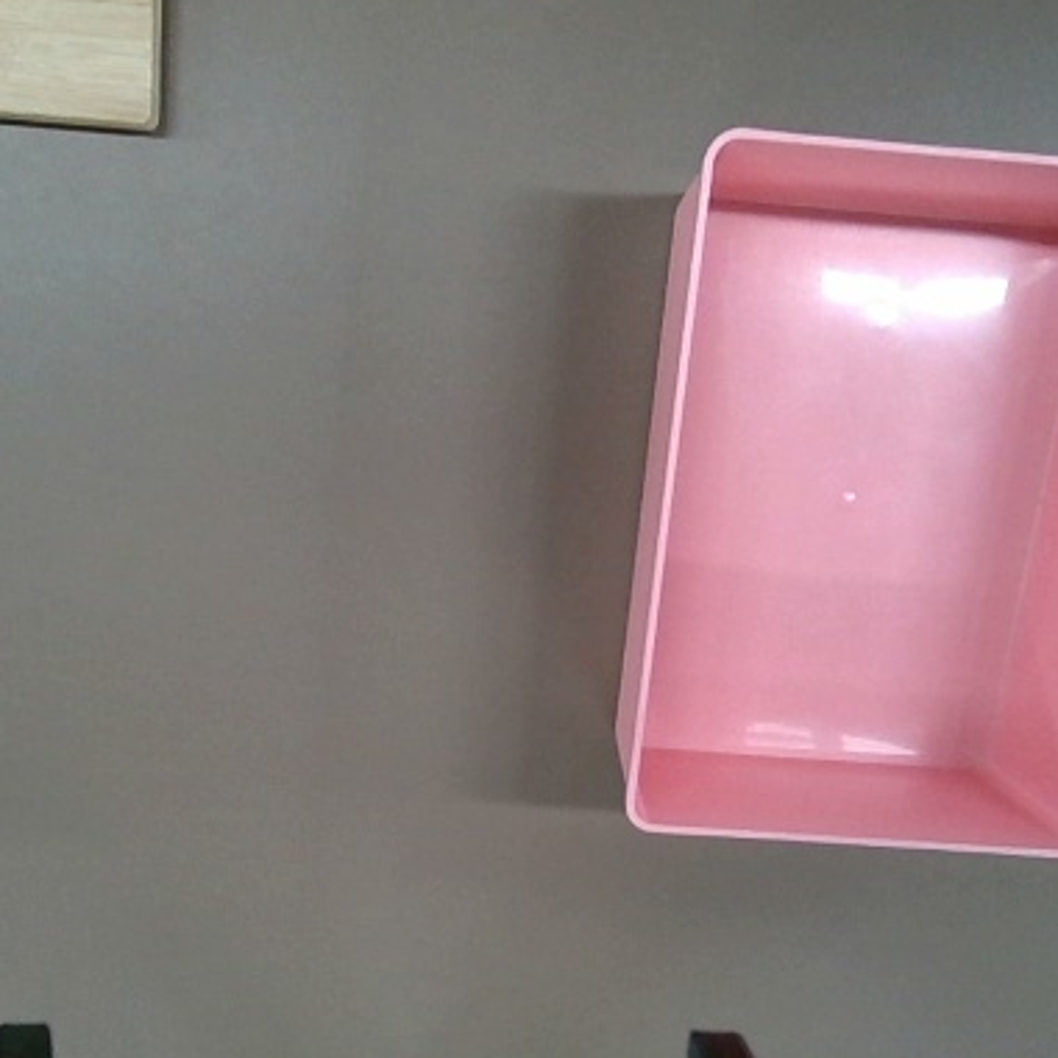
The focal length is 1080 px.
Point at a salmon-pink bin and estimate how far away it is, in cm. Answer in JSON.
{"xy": [936, 366], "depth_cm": 57.2}
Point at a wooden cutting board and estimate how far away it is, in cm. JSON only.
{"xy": [70, 59], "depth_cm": 52.7}
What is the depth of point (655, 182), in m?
0.549
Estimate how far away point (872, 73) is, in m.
0.536
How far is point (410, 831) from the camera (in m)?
0.638
